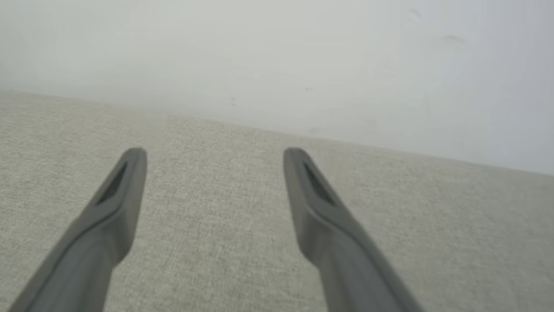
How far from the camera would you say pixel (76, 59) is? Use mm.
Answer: The camera is 524 millimeters from pixel (76, 59).
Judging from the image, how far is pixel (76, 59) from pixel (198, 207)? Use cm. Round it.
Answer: About 46 centimeters, straight-line.
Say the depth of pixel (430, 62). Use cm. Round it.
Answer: About 48 centimeters from the camera.
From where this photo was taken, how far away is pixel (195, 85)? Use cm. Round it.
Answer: Depth: 53 centimeters.
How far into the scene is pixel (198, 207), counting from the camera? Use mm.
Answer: Roughly 222 millimeters.
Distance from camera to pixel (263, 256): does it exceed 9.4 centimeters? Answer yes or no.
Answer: yes
